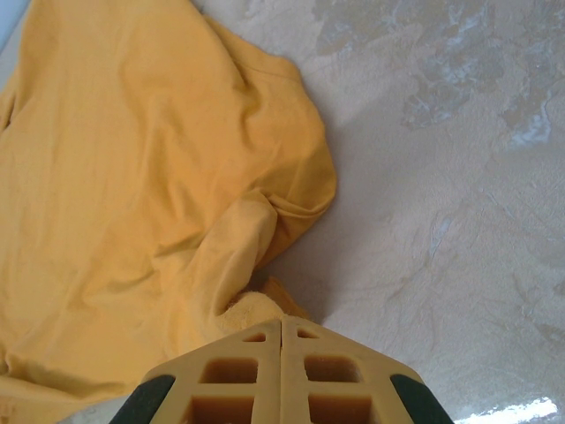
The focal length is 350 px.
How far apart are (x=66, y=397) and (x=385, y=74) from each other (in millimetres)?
429

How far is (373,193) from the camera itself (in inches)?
8.62

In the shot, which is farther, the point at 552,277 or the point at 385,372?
the point at 552,277

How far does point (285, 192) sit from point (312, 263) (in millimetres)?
52

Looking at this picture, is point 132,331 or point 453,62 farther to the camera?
point 132,331

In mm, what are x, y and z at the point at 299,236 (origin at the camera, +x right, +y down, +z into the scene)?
(13, 18, 241)

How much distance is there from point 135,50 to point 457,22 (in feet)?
0.922

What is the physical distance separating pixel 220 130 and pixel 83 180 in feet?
0.695

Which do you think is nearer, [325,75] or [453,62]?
[453,62]

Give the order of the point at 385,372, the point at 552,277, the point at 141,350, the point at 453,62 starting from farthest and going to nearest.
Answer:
the point at 141,350 → the point at 453,62 → the point at 552,277 → the point at 385,372

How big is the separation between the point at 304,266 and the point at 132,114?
0.754 ft

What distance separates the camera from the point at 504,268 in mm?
182

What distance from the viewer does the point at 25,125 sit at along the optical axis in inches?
18.22

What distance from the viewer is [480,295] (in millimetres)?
187

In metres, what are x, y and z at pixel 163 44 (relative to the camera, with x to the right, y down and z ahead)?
(-0.105, -0.149, 0.312)

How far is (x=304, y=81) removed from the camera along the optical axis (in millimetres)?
247

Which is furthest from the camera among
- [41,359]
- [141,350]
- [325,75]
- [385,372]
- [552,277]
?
[41,359]

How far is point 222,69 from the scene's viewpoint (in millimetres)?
266

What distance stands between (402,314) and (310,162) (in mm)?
109

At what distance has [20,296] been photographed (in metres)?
0.445

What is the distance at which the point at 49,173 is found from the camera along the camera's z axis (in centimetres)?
42.5

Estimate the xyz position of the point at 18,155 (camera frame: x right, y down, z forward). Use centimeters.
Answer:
(-35.6, -7.3, 46.9)

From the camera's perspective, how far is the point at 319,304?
23.5 centimetres
